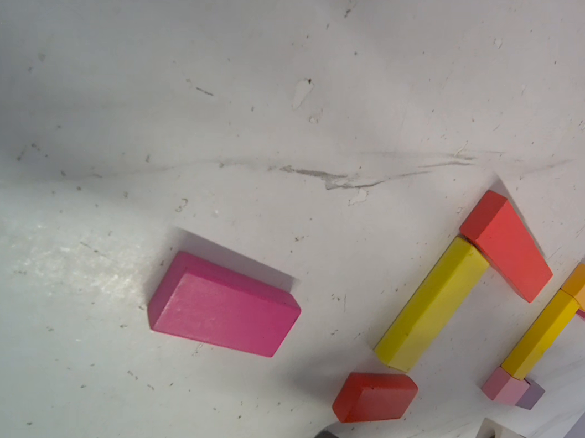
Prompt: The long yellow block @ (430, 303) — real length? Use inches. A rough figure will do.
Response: I'd guess 3 inches.

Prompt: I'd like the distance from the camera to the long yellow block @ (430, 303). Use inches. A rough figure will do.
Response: 9 inches or so.

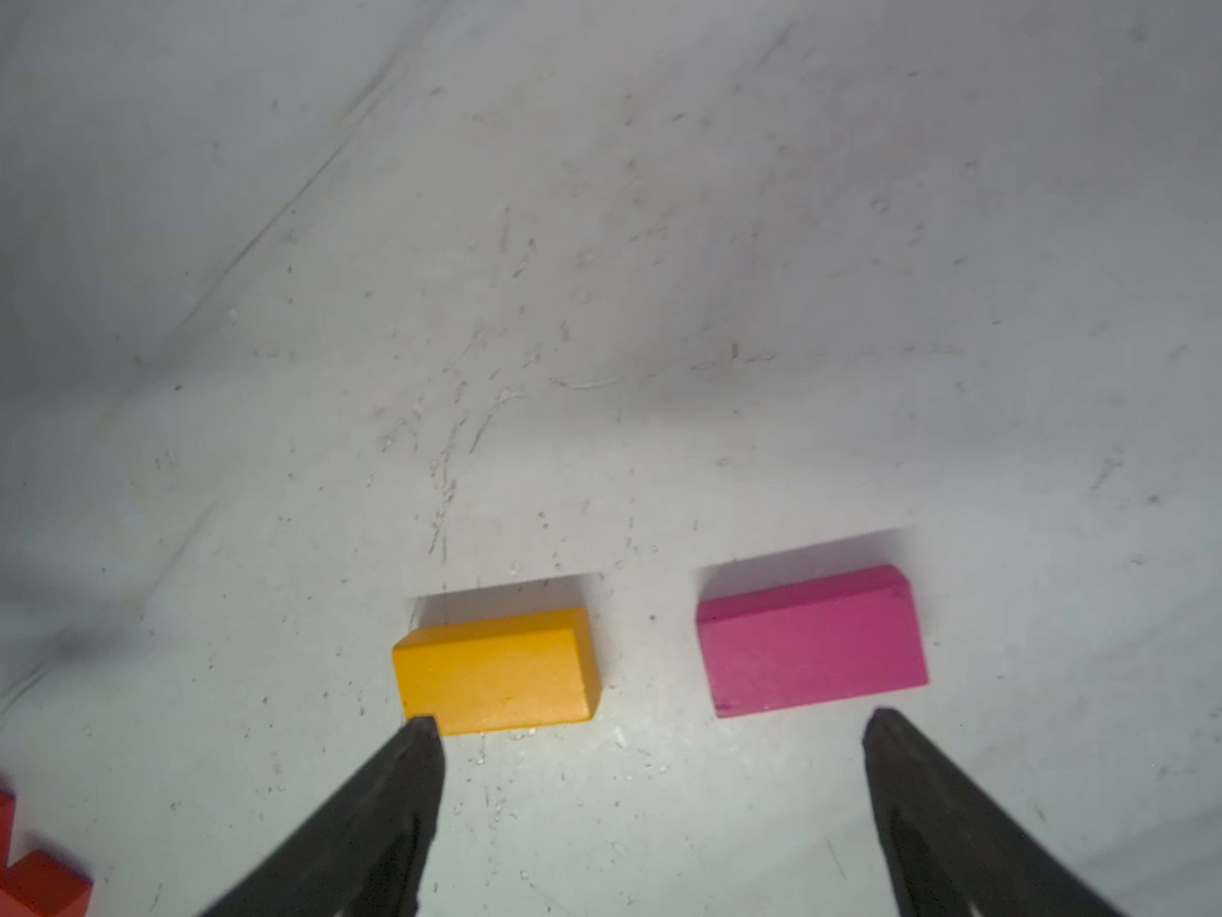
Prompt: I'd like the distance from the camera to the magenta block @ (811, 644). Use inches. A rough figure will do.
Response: 6 inches or so.

